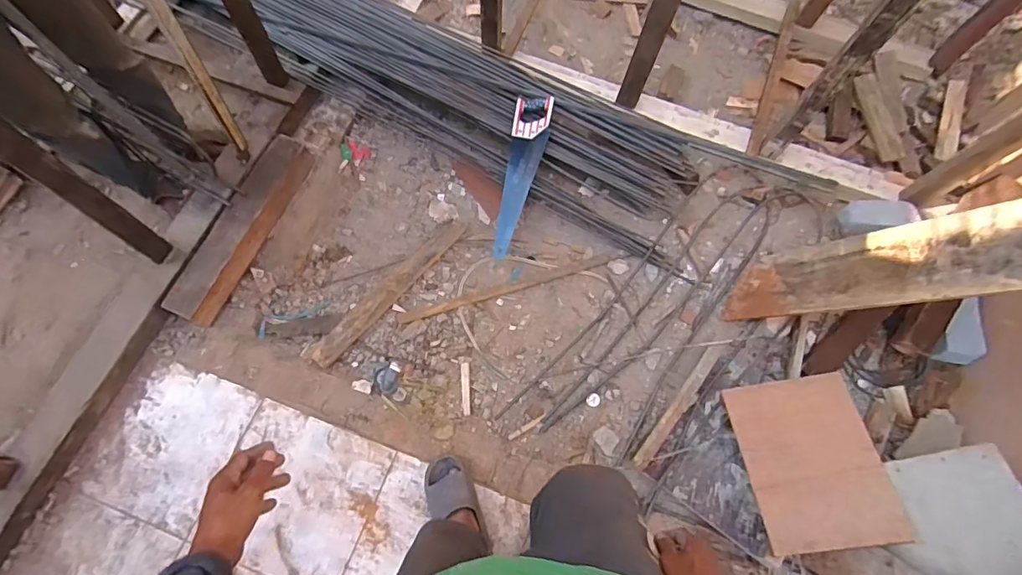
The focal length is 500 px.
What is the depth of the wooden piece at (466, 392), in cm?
147.5
